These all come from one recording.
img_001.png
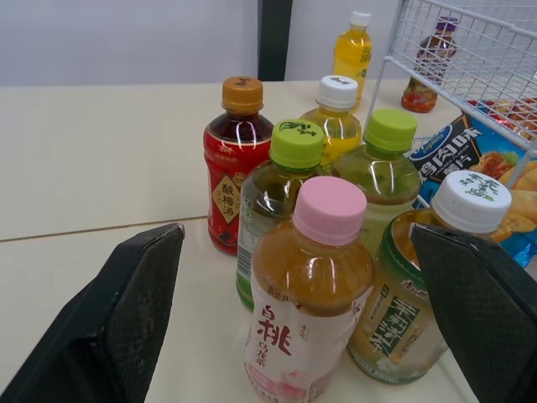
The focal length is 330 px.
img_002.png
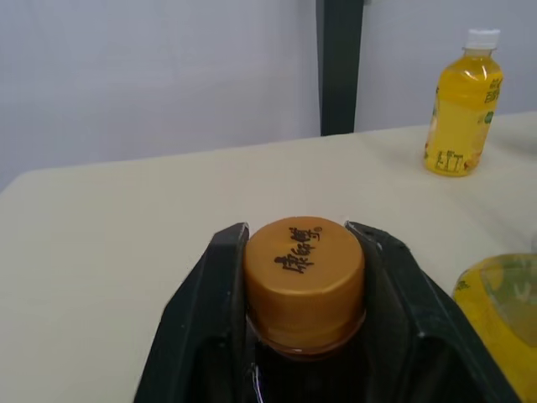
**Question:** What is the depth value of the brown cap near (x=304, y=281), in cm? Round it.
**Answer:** approx. 7 centimeters

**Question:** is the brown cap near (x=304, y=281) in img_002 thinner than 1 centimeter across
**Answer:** nope

